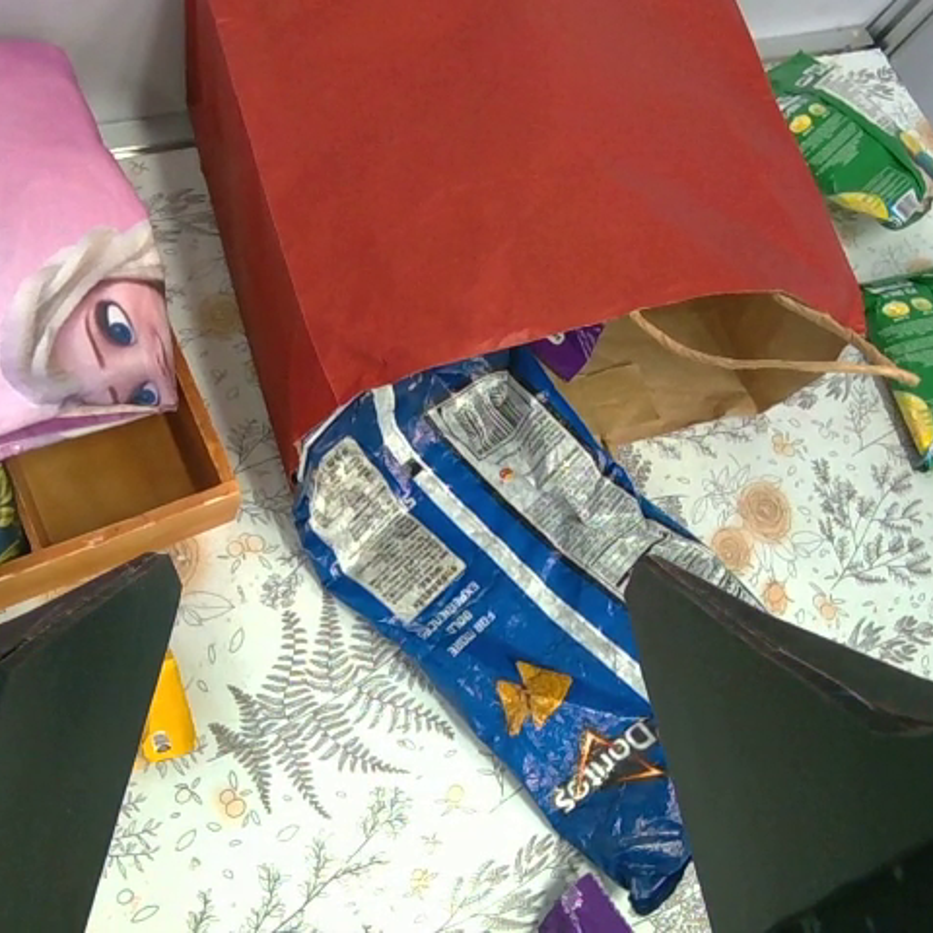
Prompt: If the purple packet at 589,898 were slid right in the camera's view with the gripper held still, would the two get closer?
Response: no

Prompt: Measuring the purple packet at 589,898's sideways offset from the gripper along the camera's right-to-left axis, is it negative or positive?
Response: negative

